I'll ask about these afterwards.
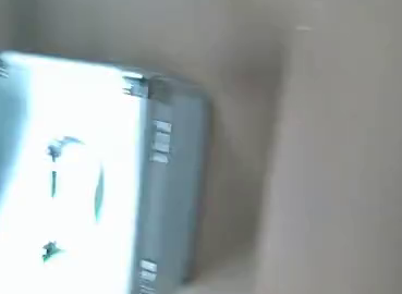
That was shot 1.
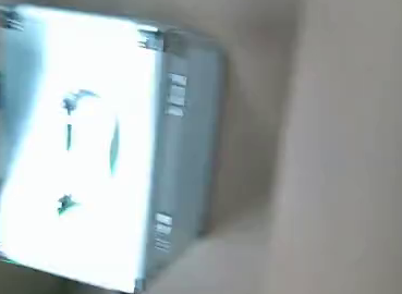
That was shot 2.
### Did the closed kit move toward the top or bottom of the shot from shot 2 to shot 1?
bottom

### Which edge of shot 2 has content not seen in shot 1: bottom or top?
bottom

